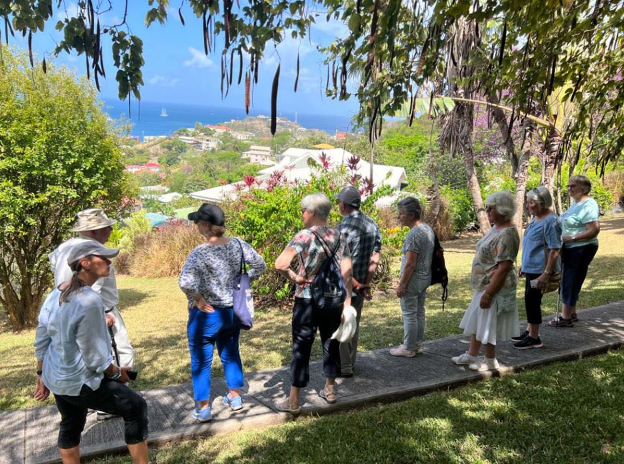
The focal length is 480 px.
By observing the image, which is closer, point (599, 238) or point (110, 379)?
point (110, 379)

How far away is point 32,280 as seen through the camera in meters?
11.3

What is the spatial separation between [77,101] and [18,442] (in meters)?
9.18

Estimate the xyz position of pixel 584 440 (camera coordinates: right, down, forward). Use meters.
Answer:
(1.94, 1.48, 3.44)

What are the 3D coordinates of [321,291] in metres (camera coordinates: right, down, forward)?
(0.08, 0.48, 3.91)

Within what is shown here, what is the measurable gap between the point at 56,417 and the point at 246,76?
3.33 meters

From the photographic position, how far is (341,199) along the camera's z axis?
14.9ft

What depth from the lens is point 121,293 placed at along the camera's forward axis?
14023 mm

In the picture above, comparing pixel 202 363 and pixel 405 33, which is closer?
pixel 202 363

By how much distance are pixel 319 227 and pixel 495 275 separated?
180 cm

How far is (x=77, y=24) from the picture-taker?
136 inches

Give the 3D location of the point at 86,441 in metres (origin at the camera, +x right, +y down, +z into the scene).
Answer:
(-1.69, 1.57, 3.62)

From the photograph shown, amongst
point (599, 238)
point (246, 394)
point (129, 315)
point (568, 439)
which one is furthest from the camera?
point (599, 238)

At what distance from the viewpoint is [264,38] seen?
10.8ft

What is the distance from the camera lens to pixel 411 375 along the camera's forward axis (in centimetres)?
481

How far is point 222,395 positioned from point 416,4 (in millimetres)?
3780

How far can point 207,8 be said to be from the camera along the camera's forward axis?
9.97ft

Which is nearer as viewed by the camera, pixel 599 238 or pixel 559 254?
pixel 559 254

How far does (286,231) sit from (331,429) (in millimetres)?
6004

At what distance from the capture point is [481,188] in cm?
2456

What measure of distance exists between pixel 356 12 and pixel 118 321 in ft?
10.0

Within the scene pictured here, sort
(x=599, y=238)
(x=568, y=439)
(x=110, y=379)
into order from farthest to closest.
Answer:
(x=599, y=238) > (x=568, y=439) > (x=110, y=379)

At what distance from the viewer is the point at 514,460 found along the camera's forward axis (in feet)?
10.5
